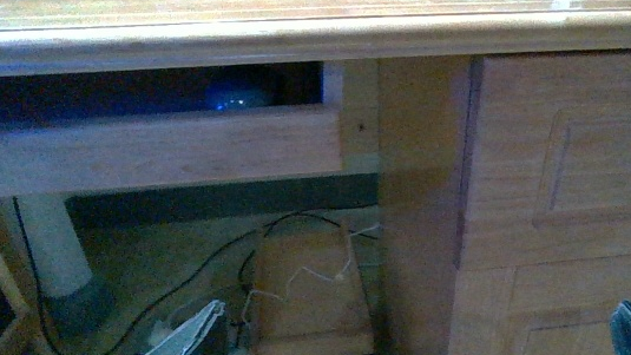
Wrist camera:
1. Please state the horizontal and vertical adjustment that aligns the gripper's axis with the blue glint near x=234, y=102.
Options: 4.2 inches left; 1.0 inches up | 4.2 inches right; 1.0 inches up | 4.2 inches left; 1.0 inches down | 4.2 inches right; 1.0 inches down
4.2 inches left; 1.0 inches down
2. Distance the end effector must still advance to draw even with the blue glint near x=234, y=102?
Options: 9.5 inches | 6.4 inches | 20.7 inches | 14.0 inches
9.5 inches
